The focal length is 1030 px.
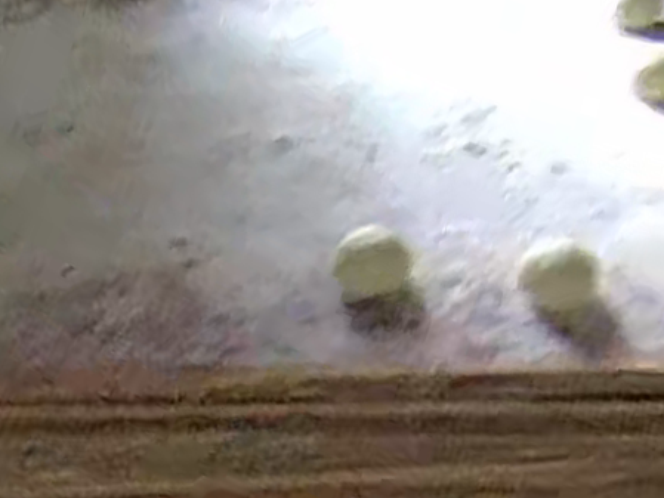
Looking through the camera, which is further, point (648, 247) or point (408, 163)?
point (408, 163)

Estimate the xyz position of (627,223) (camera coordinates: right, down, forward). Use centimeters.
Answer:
(13.2, -1.1, 45.9)

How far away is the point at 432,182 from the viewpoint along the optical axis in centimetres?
50.6

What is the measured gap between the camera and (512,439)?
0.424m

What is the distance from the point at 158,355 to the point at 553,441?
16.6 centimetres

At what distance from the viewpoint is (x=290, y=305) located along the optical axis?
0.446m

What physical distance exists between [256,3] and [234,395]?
38.1cm

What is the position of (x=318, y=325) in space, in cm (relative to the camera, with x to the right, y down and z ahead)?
(-0.6, 3.2, 43.0)

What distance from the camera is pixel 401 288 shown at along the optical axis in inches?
17.06

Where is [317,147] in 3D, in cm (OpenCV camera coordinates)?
(-0.8, -5.4, 55.0)

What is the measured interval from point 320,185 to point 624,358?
0.187m

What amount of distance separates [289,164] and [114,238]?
0.322ft

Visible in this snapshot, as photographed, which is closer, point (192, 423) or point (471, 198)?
point (192, 423)

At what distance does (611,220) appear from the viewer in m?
0.459

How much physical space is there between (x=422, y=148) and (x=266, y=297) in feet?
0.433

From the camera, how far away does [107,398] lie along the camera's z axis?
434mm

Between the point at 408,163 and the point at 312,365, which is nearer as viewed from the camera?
the point at 312,365

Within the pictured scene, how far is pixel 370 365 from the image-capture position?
1.350ft

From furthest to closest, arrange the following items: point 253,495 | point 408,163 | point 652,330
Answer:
point 408,163 → point 253,495 → point 652,330

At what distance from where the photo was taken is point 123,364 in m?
0.428

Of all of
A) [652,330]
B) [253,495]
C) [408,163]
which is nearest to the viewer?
[652,330]

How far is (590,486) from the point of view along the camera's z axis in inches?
17.23

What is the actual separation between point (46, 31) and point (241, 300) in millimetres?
378
